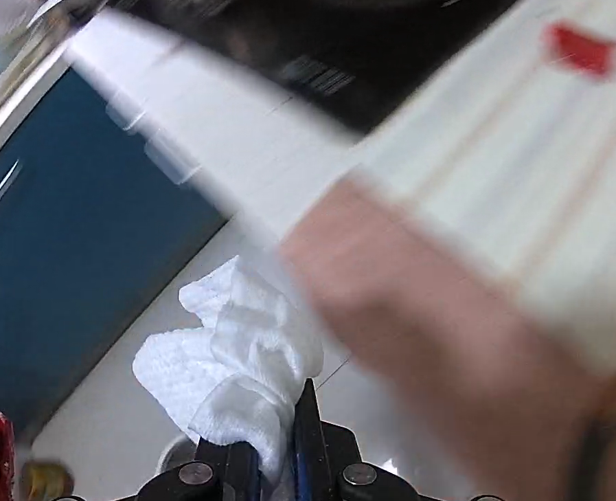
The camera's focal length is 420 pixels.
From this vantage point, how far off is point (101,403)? 1206 millimetres
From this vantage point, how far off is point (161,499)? 60 millimetres
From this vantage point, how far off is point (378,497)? 64 millimetres
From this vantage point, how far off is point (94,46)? 600 millimetres
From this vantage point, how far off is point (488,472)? 193 millimetres
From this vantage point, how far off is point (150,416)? 1125 millimetres
